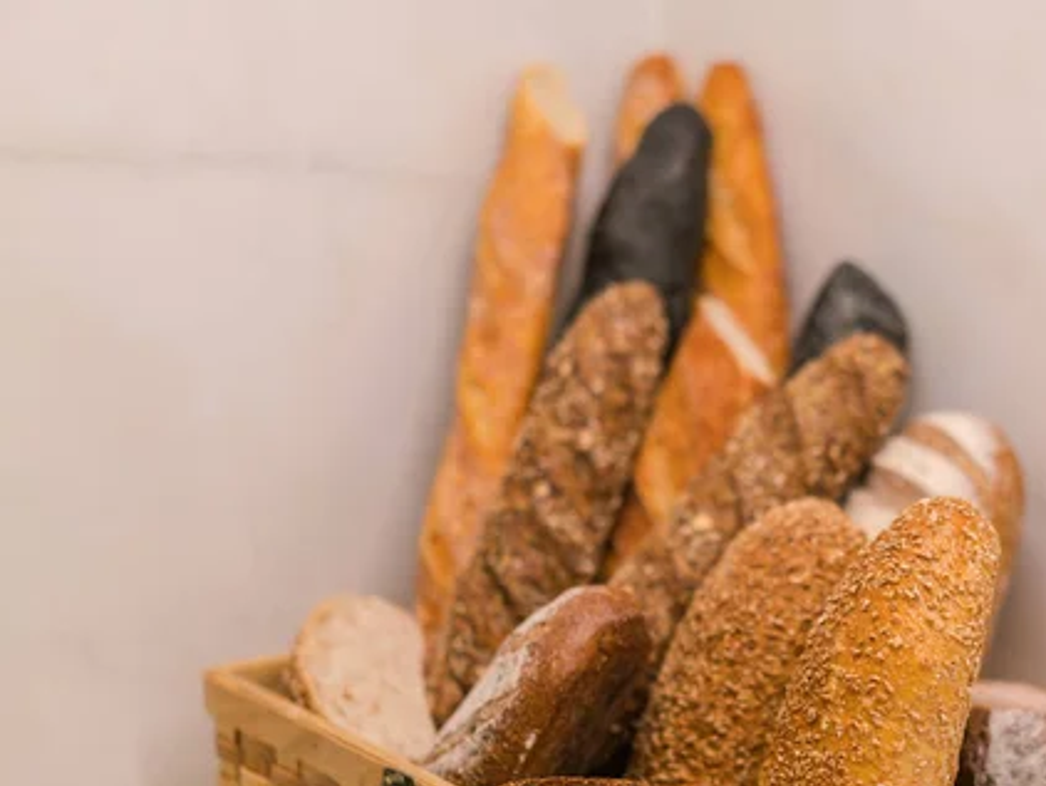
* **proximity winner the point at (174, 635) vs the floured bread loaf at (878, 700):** The floured bread loaf at (878, 700)
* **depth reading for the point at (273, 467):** 129 cm
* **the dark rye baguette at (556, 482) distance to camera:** 126 cm
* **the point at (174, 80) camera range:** 122 cm
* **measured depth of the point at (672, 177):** 130 cm
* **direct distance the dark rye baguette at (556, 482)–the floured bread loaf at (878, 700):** 31 cm
